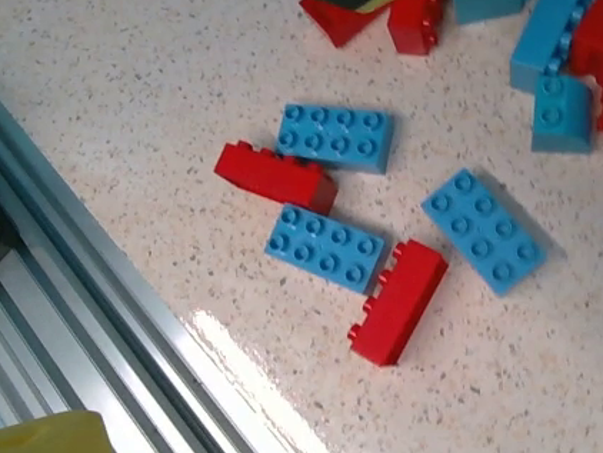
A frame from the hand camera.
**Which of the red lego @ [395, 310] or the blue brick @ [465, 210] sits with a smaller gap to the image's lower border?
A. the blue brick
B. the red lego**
B

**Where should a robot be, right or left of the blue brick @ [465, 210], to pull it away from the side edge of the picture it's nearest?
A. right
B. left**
B

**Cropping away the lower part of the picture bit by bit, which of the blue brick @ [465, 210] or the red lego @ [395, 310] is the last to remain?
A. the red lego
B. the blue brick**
B

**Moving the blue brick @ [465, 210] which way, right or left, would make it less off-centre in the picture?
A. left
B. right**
A

